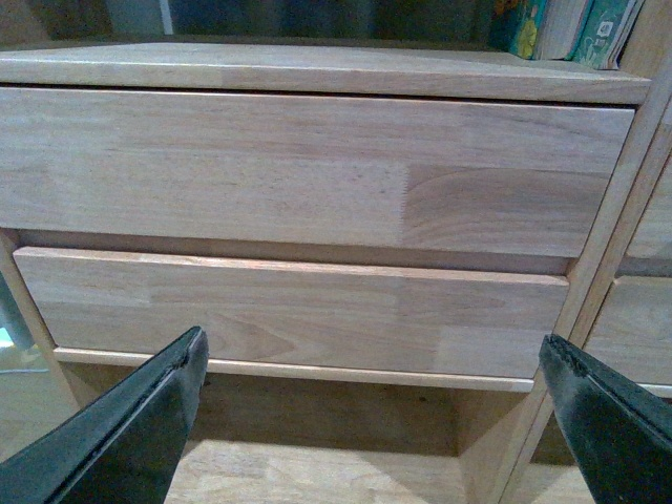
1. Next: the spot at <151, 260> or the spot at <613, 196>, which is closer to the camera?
spot at <613, 196>
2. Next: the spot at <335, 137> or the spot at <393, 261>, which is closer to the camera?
spot at <335, 137>
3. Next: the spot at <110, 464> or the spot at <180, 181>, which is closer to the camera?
spot at <110, 464>
